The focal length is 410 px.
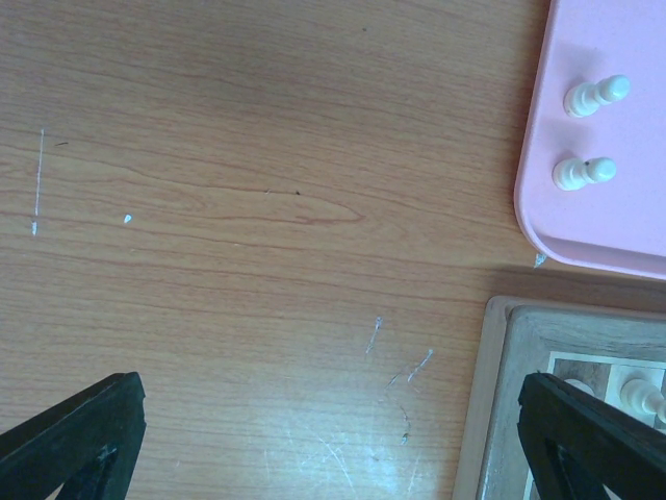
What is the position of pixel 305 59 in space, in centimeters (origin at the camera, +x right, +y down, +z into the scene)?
(-1.1, -8.9, 18.8)

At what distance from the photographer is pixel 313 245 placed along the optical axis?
0.645ft

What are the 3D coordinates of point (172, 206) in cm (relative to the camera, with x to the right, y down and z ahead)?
(-7.2, -2.1, 18.7)

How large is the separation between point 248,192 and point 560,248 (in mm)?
156

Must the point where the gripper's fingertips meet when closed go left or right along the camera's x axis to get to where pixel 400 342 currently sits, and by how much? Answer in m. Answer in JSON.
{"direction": "right", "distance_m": 0.035}

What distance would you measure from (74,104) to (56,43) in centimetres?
2.6

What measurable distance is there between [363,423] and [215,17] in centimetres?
20.7

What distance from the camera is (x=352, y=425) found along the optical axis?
0.21 m

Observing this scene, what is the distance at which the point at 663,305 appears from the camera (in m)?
0.22

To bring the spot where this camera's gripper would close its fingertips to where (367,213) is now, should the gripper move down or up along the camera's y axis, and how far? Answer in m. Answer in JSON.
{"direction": "up", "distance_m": 0.053}

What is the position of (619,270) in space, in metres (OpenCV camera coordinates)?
(0.146, 0.009, 0.203)

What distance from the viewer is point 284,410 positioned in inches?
7.98

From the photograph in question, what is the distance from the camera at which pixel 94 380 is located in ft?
0.62

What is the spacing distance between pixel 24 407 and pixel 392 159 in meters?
0.21

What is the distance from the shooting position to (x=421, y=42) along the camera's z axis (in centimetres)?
19.3

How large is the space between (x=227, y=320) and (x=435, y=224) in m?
0.11

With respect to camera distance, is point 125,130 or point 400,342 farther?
point 400,342

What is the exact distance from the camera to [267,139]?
0.620 ft

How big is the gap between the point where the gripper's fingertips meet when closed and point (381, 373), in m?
0.12

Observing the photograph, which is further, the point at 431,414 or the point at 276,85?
the point at 431,414

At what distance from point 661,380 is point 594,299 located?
4.7 centimetres

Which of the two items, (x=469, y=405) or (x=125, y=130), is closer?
(x=125, y=130)

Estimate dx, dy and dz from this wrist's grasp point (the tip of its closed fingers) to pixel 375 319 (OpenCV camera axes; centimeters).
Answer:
(2.2, -0.1, 10.8)

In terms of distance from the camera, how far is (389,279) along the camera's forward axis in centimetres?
20.3

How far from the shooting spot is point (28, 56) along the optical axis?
0.569 ft
